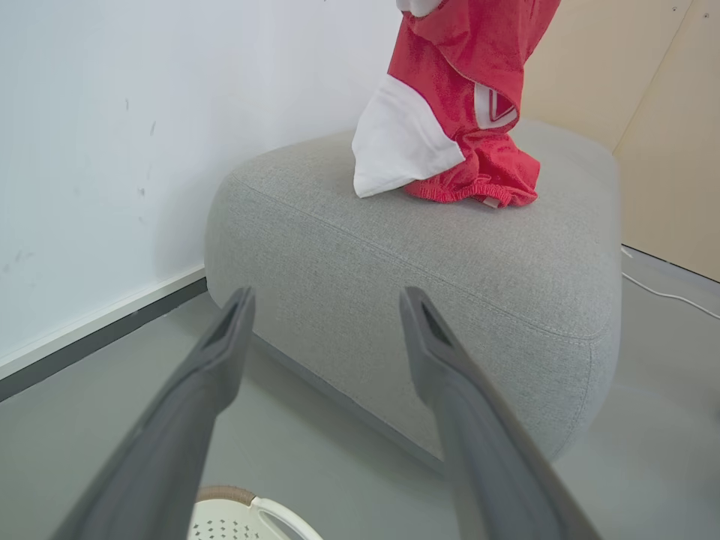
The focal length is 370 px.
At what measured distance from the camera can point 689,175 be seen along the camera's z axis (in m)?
1.30

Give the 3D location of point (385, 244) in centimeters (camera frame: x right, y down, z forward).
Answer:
(3.1, -3.0, 43.3)

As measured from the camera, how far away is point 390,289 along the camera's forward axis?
421 millimetres

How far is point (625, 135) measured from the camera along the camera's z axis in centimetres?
136.1

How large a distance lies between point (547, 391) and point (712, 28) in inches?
56.67

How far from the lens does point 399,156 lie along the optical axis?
17.40 inches

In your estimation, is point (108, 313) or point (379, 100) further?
point (108, 313)

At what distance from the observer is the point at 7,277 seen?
1.418 feet

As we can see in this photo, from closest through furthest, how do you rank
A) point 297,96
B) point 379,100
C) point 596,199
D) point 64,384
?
point 379,100, point 64,384, point 596,199, point 297,96

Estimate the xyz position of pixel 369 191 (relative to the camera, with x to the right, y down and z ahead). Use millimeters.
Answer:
(12, -96, 455)

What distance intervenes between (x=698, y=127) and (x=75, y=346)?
182.0 centimetres

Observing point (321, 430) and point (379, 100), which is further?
point (321, 430)

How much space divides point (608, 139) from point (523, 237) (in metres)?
1.25

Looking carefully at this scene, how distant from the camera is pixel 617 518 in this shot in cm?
54.7

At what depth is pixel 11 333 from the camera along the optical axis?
0.46m

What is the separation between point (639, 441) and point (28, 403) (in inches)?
41.21

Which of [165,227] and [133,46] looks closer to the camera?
[133,46]

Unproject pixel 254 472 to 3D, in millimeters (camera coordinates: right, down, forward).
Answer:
(-149, 291, 492)

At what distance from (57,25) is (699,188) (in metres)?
1.76

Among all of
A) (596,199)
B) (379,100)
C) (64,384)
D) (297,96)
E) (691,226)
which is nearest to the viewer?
(379,100)

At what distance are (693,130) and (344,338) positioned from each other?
4.830 ft

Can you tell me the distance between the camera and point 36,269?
0.46 meters

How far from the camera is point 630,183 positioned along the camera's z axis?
4.591ft
